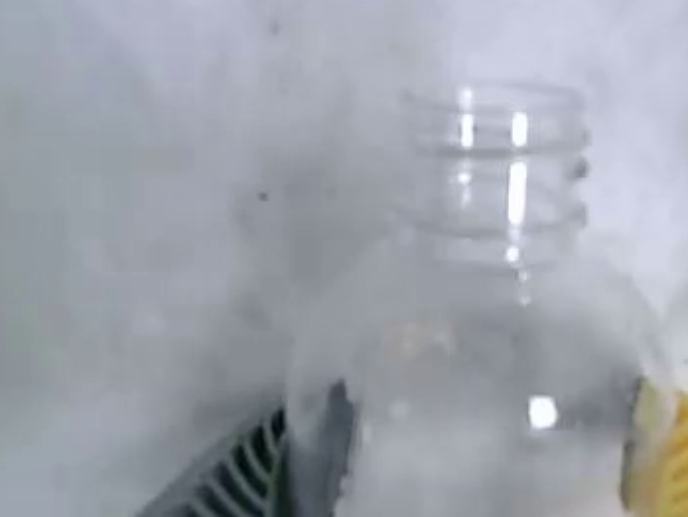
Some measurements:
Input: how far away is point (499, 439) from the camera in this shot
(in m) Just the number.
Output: 0.116
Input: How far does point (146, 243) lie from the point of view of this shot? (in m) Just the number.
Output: 0.118
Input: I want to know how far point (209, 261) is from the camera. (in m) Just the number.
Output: 0.118
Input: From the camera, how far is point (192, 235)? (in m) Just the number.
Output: 0.117
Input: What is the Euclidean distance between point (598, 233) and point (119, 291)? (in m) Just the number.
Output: 0.063
